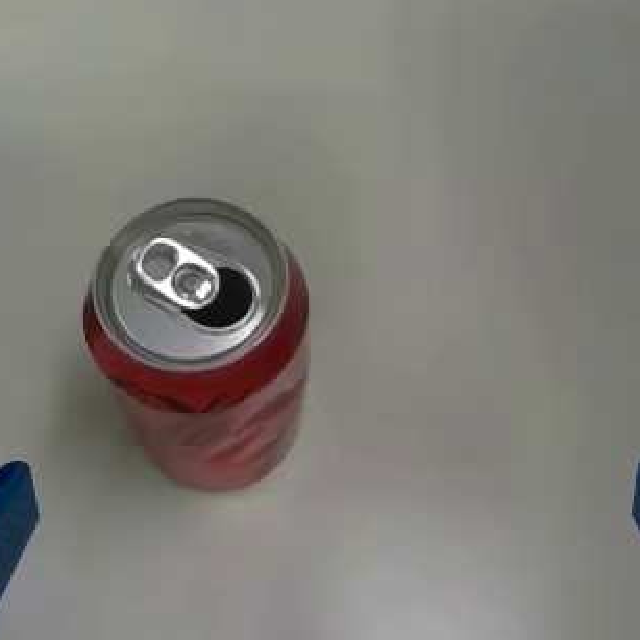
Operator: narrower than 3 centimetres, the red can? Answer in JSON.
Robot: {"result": false}
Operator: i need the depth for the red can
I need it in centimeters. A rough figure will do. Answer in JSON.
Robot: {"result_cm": 23}
